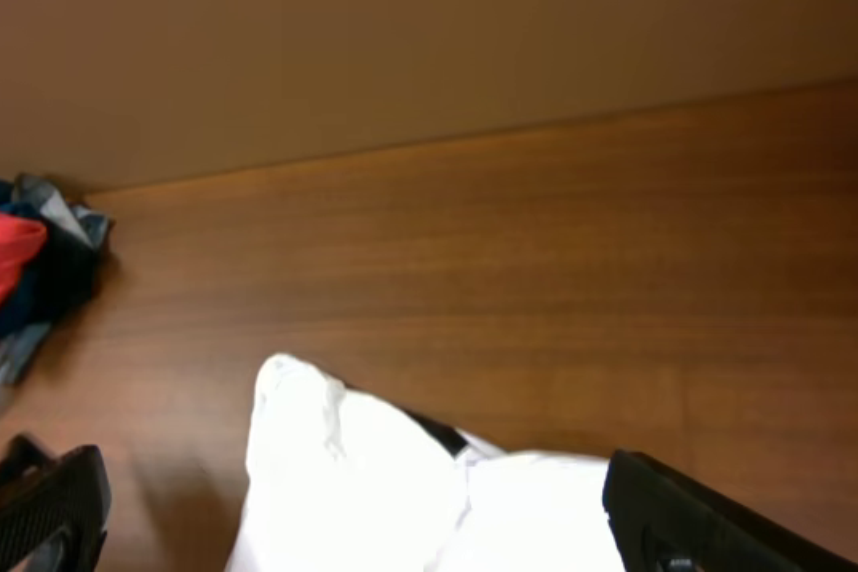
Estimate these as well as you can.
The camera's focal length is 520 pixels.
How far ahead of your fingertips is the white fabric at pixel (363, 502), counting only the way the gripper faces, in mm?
247 mm
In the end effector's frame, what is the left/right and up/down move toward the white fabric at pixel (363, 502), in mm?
5 mm left, 277 mm down
